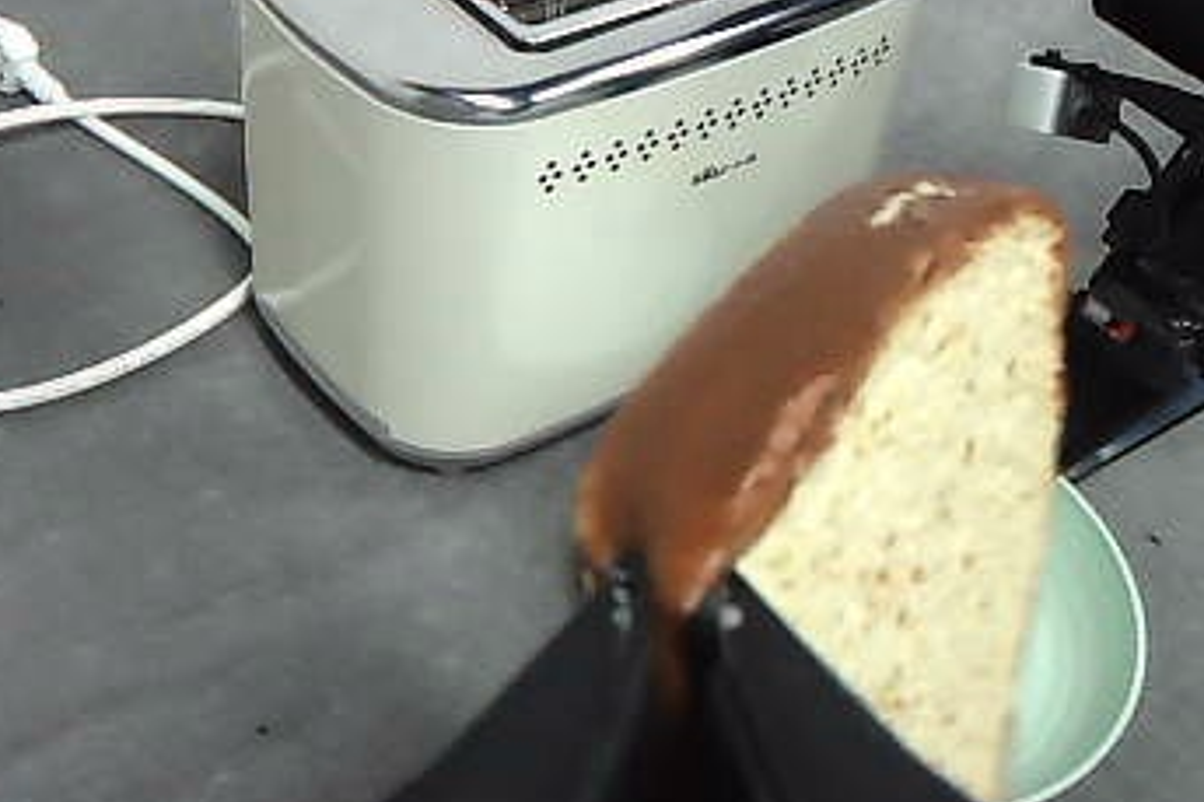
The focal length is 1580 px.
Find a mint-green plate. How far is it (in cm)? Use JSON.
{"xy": [1100, 649], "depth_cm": 55.7}
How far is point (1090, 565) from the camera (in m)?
0.58
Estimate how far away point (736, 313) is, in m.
0.15
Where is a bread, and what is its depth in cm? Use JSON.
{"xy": [911, 471], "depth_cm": 15.2}
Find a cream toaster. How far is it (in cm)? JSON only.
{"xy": [582, 124], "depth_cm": 51.1}
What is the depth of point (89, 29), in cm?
81.0
